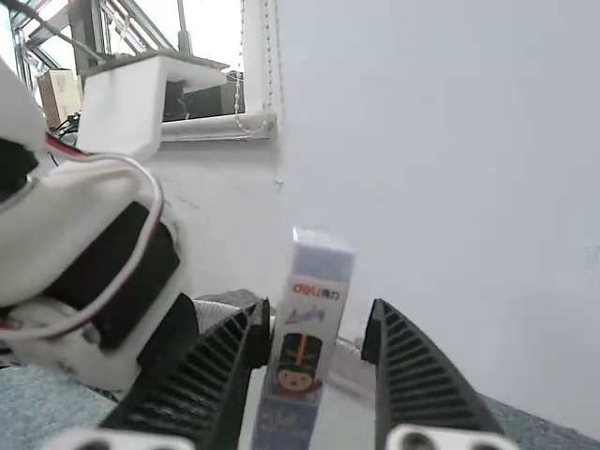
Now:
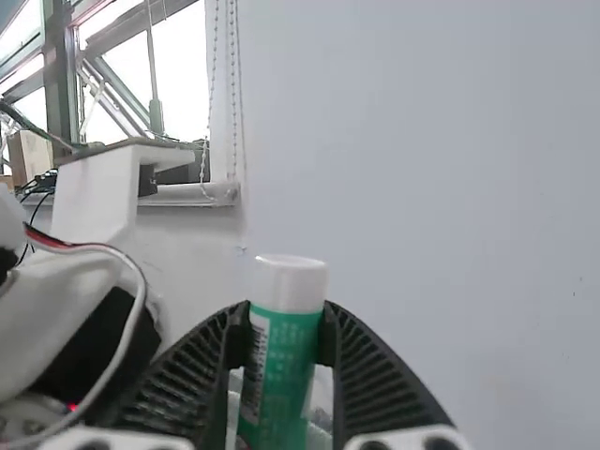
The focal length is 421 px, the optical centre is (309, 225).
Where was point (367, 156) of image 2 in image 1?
[415, 77]
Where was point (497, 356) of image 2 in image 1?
[550, 287]
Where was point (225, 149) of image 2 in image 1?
[260, 78]
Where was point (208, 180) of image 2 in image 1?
[243, 111]
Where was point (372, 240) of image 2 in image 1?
[418, 169]
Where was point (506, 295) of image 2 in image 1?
[565, 224]
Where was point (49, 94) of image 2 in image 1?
[75, 32]
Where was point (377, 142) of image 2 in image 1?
[427, 61]
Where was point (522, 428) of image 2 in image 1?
[572, 359]
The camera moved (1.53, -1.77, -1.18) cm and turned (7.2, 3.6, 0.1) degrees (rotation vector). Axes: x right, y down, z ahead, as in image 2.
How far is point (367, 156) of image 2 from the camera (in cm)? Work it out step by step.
Same point in image 1: (415, 77)
Lens distortion: small
With the camera's turn undone = (415, 77) rotated by (-7.2, -3.6, -0.1) degrees = (384, 136)
Disparity in y = 136 - 156 = -20 px
Pixels from centre = 136 - 225 = -89 px
Depth = (focal length * move down - pixels from centre * move ahead) / disparity = (421 * (-1.77) - (-89) * (-1.18)) / (-20) = (-745.17 - 105.02) / (-20) = -850.19 / (-20) = 42.5 cm
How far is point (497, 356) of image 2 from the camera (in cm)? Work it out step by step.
Same point in image 1: (550, 287)
Lens distortion: small
With the camera's turn undone = (550, 287) rotated by (-7.2, -3.6, -0.1) degrees = (522, 339)
Disparity in x = 522 - 497 = 25 px
Pixels from centre = 522 - 309 = 213 px
Depth = (focal length * move right - pixels from centre * move ahead) / disparity = (421 * 1.53 - 213 * (-1.18)) / 25 = (644.13 - (-251.34)) / 25 = 895.47 / 25 = 35.8 cm
